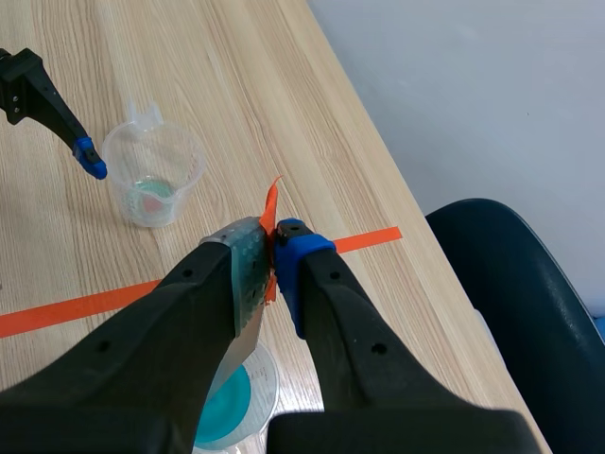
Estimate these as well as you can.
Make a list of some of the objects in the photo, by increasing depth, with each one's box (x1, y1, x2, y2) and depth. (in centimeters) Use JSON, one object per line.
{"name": "clear plastic cup", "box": [193, 343, 279, 454], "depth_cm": 34.6}
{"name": "clear plastic cup", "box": [102, 103, 205, 227], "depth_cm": 44.8}
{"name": "dark blue chair", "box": [426, 200, 605, 454], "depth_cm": 52.0}
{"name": "orange tape strip", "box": [0, 227, 402, 339], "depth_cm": 54.6}

